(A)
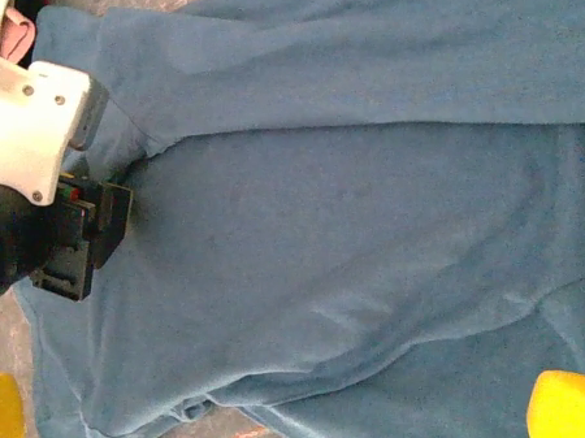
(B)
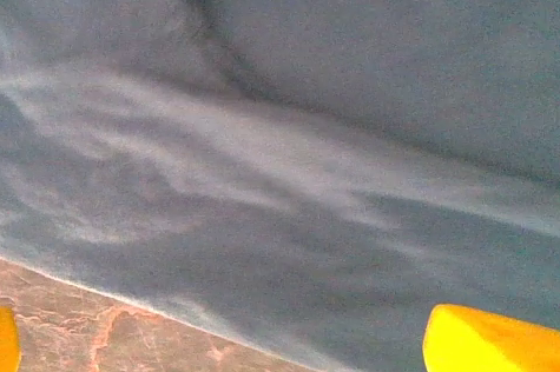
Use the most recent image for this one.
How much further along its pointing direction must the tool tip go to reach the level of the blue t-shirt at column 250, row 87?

81 mm

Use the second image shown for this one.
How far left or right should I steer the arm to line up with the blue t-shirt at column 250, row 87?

right: 10 mm

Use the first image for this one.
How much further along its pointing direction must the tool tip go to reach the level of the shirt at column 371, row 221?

157 mm

